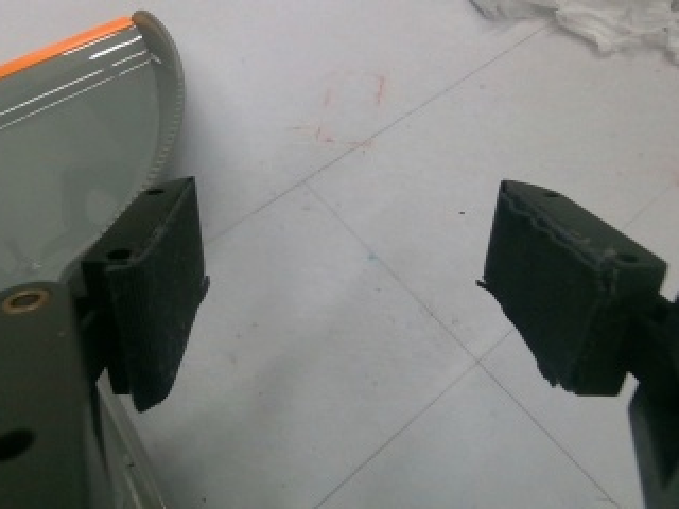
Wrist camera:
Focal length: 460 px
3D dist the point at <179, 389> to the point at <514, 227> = 111mm
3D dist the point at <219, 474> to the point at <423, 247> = 102mm
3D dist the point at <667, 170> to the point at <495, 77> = 79mm
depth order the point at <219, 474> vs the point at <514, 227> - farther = the point at <219, 474>
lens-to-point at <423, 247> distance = 171mm
